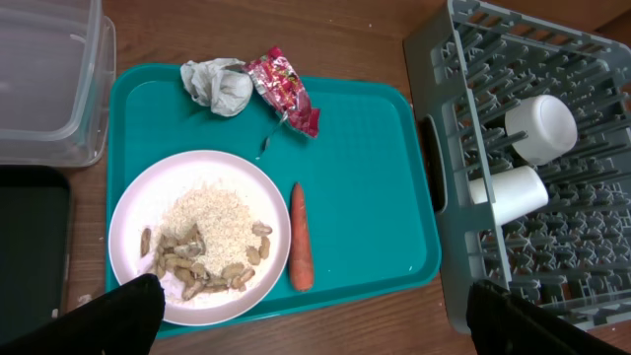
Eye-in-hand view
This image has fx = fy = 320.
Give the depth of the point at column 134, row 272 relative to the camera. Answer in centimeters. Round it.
32 centimeters
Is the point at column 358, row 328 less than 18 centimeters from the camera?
no
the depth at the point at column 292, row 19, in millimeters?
492 millimeters
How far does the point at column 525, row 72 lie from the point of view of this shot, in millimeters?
631 millimeters
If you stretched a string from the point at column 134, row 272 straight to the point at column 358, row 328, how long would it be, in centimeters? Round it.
27 centimeters
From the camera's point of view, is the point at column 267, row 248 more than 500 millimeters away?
no
